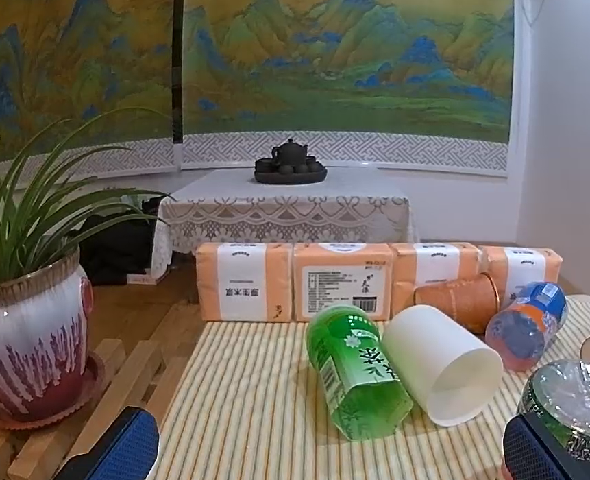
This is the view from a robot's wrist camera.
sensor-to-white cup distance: 29 centimetres
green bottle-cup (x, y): [353, 367]
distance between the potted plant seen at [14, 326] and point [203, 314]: 24 centimetres
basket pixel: no basket in view
